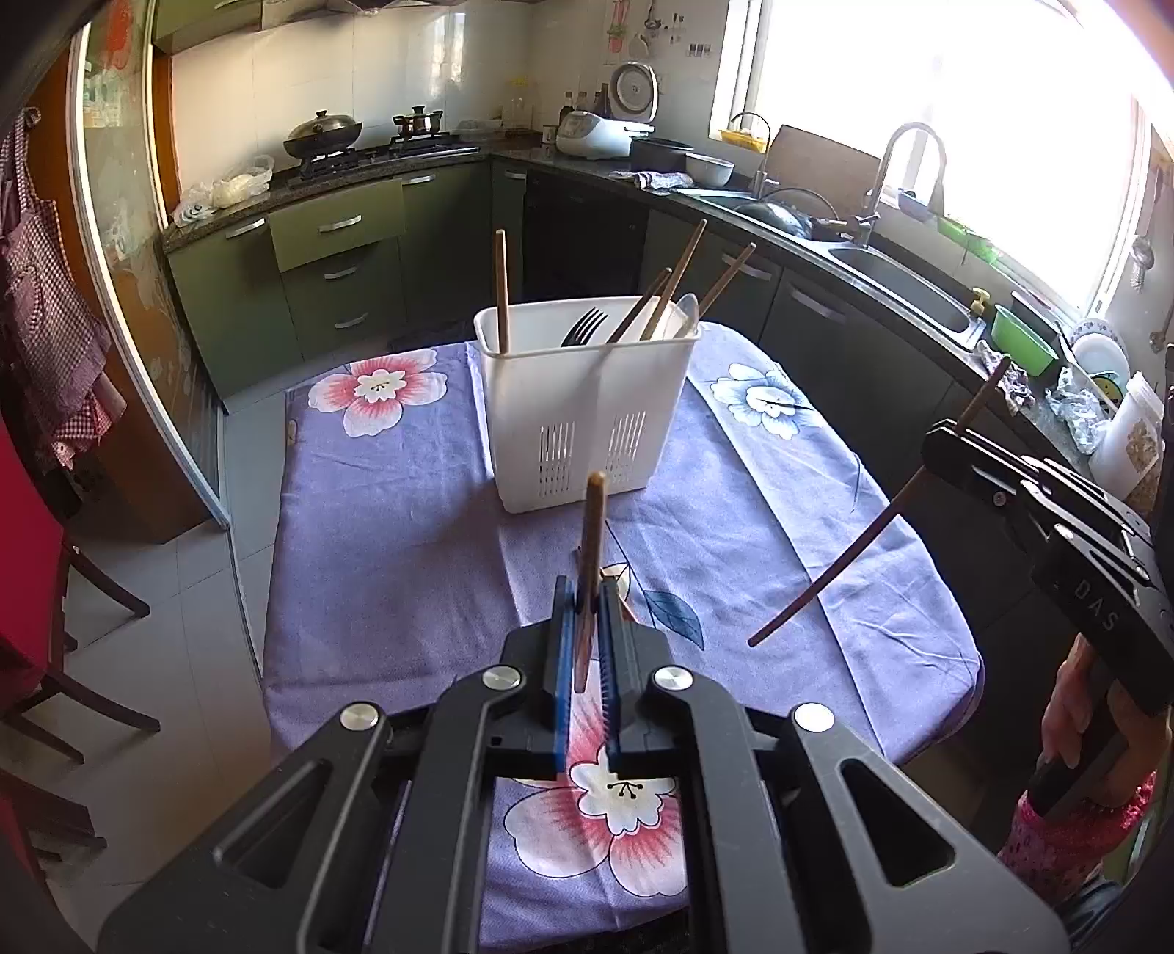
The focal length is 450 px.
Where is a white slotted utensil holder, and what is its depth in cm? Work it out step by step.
Location: (587, 395)
Endpoints: (485, 412), (681, 387)
Apparent size = sqrt((681 - 485)^2 + (412 - 387)^2) = 198 px
Physical size: about 13.5 cm
Distance from the camera = focal length * physical size / apparent size = 450 * 13.5 / 198 = 30.7 cm
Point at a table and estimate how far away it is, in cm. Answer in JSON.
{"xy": [367, 515], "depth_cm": 35.2}
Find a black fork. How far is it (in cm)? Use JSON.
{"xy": [582, 325], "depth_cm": 30.8}
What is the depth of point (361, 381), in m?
0.472
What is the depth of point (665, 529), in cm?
36.9
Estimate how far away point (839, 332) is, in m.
0.725
